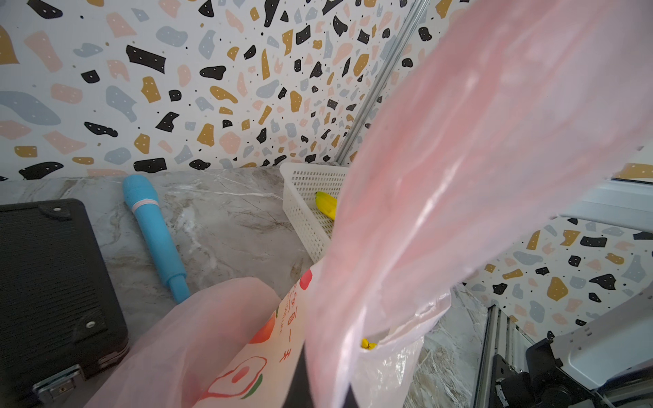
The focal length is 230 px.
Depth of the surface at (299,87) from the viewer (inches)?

23.9 in

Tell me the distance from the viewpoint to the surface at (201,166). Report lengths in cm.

55.5 cm

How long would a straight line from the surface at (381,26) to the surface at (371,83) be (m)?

0.165 m

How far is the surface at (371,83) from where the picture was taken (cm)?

80.4 cm

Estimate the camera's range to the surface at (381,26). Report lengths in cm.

66.0 cm

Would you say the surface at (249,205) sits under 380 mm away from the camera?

no

